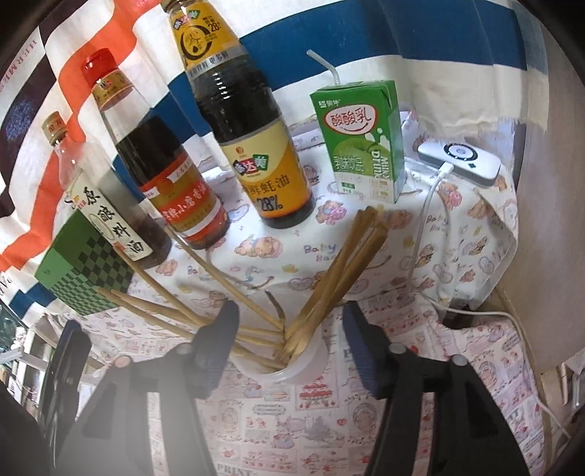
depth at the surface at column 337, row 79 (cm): 15.3
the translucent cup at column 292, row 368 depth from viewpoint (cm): 17.0
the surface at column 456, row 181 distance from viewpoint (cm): 17.4
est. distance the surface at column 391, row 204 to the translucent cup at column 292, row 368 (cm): 17.2
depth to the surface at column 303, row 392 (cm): 23.4
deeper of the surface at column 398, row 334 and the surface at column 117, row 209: surface at column 398, row 334
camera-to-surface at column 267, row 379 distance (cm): 17.4
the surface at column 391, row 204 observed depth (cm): 19.2
